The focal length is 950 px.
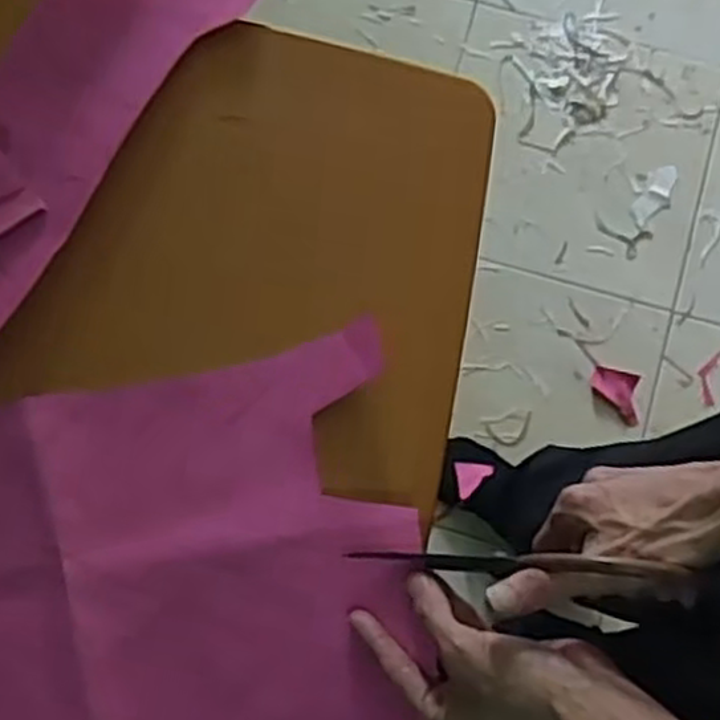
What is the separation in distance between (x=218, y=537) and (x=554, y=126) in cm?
110.6

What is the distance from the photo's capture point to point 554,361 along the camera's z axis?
141.9cm

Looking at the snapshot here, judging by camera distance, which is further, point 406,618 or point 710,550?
point 406,618

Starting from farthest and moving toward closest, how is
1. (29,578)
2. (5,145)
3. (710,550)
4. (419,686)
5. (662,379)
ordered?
1. (662,379)
2. (5,145)
3. (29,578)
4. (419,686)
5. (710,550)

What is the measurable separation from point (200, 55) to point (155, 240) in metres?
0.139

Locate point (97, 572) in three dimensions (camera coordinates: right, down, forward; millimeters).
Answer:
(-166, 134, 583)

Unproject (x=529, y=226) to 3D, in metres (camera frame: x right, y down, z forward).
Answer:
(0.255, -0.198, 1.477)

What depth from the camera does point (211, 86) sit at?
2.263ft

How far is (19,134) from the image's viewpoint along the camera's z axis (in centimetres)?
66.5

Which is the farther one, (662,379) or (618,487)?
(662,379)

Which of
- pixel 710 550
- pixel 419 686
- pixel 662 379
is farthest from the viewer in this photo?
pixel 662 379

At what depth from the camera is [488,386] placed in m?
1.397

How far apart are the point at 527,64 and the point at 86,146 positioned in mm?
1034

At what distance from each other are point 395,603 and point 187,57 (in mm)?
413

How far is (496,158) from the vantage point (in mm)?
1509

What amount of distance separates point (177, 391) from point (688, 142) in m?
1.147

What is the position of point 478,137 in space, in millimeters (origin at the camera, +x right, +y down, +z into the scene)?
(81, -153, 684)

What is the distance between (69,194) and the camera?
66.0 cm

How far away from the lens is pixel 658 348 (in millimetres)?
1435

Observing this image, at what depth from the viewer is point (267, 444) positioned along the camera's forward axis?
61.8 centimetres

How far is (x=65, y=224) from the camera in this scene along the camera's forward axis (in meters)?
0.655

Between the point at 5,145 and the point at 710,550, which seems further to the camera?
the point at 5,145

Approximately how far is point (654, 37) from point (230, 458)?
4.076 feet
